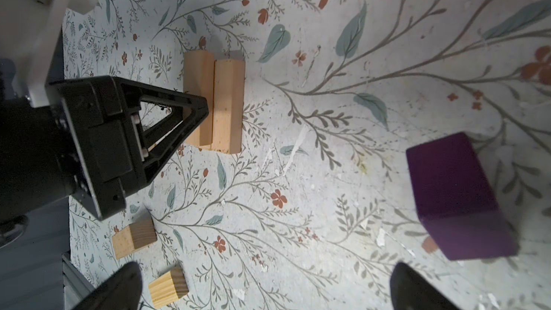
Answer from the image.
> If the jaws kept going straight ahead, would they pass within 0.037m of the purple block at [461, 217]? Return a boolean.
False
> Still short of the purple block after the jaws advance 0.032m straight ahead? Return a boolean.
False
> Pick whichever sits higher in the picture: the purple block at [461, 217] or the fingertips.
The purple block at [461, 217]
